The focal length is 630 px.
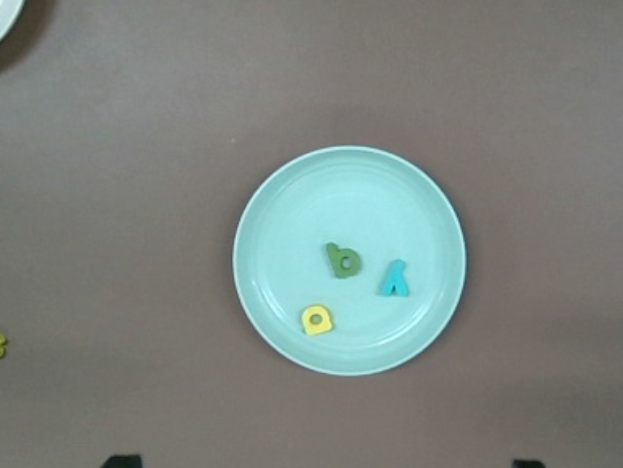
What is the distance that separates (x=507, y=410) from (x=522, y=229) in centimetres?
16.8

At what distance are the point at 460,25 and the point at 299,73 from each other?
14.4 centimetres

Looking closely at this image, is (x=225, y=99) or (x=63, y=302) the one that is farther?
(x=63, y=302)

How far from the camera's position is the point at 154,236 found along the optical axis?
57.8 cm

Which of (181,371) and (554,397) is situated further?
(181,371)

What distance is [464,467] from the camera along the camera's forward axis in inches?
22.33

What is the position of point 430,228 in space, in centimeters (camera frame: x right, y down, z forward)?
(10.4, -0.5, 53.8)

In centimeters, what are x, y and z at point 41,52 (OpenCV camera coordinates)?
(-23.4, -15.8, 57.1)

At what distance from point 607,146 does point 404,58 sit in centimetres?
19.2

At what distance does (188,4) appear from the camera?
55.1cm

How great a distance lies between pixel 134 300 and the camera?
588 millimetres

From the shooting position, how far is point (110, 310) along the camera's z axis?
59.1 cm

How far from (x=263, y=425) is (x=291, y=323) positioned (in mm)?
105

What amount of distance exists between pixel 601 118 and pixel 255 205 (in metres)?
0.307

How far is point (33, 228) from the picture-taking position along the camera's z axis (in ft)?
1.939

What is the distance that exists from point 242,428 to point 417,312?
0.198 m

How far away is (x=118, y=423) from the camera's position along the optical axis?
1.980 feet

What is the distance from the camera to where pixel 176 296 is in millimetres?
582

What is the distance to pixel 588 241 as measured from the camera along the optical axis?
53.1 centimetres

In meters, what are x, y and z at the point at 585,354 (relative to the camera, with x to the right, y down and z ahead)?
(0.248, 0.109, 0.542)
